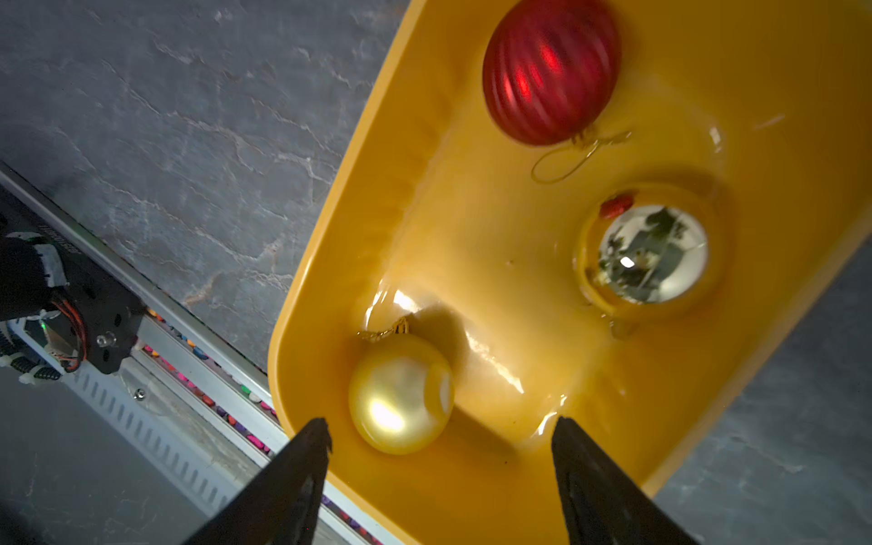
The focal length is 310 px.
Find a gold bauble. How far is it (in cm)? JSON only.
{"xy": [401, 392], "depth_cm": 15.2}
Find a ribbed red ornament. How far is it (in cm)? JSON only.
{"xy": [552, 57], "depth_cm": 11.7}
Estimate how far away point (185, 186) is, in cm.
22.6
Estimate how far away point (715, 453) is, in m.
0.168
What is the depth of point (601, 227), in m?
0.132
